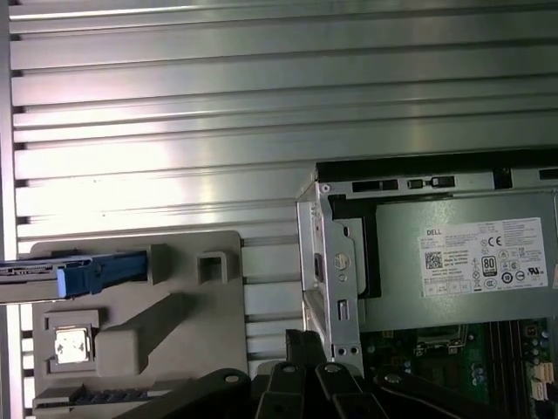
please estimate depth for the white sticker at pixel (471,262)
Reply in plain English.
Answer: In camera coordinates, the white sticker at pixel (471,262) has a depth of 20.8 cm.
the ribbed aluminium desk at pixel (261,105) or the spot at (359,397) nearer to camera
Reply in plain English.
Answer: In the depth comparison of the ribbed aluminium desk at pixel (261,105) and the spot at (359,397), the closer one is the spot at (359,397).
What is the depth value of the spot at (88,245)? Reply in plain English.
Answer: The spot at (88,245) sits 35.8 cm from the camera.
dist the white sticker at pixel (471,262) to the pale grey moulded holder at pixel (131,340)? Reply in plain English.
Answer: The vector from the white sticker at pixel (471,262) to the pale grey moulded holder at pixel (131,340) has a length of 21.7 cm.
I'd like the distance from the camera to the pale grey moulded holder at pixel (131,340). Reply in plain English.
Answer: The range from the camera to the pale grey moulded holder at pixel (131,340) is 21.6 cm.
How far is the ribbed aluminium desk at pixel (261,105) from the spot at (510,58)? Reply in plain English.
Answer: The estimated distance from the spot at (510,58) to the ribbed aluminium desk at pixel (261,105) is 28.2 cm.
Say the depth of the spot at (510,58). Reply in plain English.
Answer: The picture puts the spot at (510,58) at a depth of 37.9 cm.
